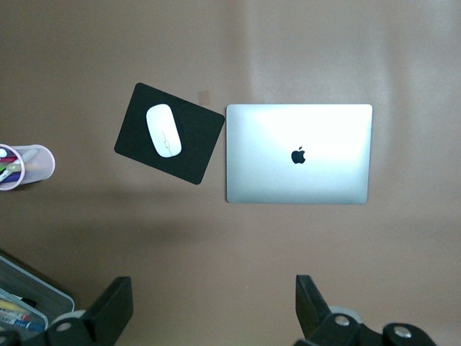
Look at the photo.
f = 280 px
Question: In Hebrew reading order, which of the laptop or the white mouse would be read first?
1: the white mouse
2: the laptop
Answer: 2

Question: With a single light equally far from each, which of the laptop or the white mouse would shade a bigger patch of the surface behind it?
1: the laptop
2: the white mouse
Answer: 1

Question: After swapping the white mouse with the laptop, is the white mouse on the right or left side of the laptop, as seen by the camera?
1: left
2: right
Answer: 2

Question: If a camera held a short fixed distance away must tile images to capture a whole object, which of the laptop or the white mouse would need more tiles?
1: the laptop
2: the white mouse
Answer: 1

